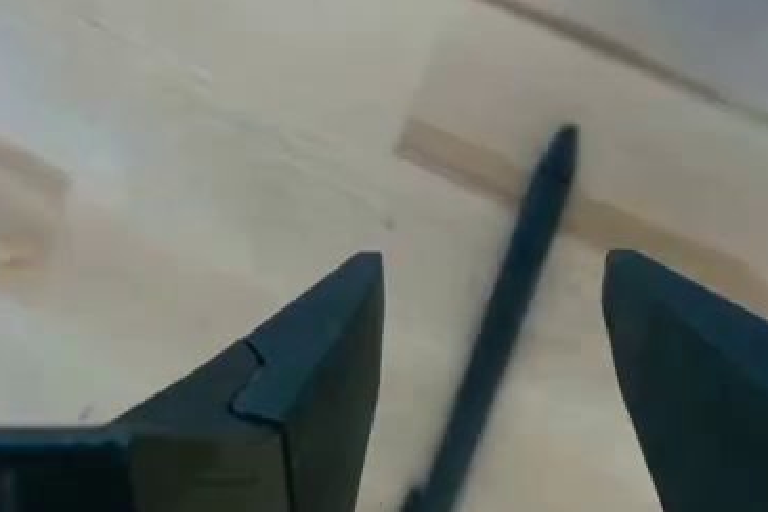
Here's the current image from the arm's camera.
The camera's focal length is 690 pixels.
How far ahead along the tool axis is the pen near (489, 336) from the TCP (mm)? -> Estimated 54 mm.
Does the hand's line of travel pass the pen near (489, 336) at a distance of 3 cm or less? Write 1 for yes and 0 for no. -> 0
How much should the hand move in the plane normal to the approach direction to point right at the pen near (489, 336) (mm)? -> It's 1 mm right and 45 mm down.
